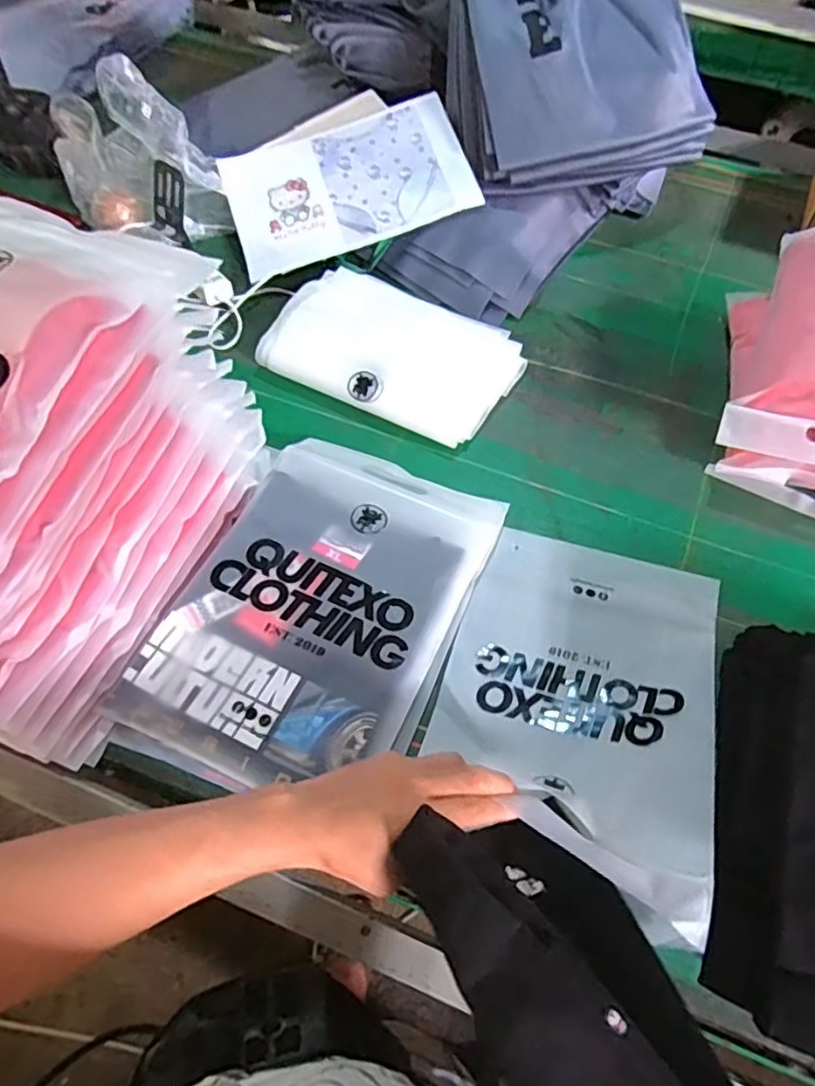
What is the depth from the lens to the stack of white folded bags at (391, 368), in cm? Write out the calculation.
Opposite edges: (286, 301), (506, 395)
Real span across the line of sight ≈ 29.0 cm
Span in the image = sqrt((506 - 286)^2 + (395 - 301)^2) = 239 px
Focal length ≈ 630 px
Depth = focal length * real span / span in the image = 630 * 29.0 / 239 = 76.4 cm
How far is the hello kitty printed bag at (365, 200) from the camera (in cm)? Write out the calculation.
Opposite edges: (234, 227), (462, 148)
Real span across the line of sight ≈ 33.1 cm
Span in the image = sqrt((462 - 234)^2 + (227 - 148)^2) = 241 px
Depth = focal length * real span / span in the image = 630 * 33.1 / 241 = 86.5 cm
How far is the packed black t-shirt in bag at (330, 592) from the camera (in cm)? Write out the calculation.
Opposite edges: (368, 454), (225, 787)
Real span across the line of sight ≈ 34.6 cm
Span in the image = sqrt((368 - 225)^2 + (787 - 454)^2) = 362 px
Depth = focal length * real span / span in the image = 630 * 34.6 / 362 = 60.2 cm
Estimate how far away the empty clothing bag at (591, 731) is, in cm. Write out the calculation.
Opposite edges: (651, 564), (653, 945)
Real span across the line of sight ≈ 33.5 cm
Span in the image = sqrt((653 - 651)^2 + (945 - 564)^2) = 381 px
Depth = focal length * real span / span in the image = 630 * 33.5 / 381 = 55.4 cm
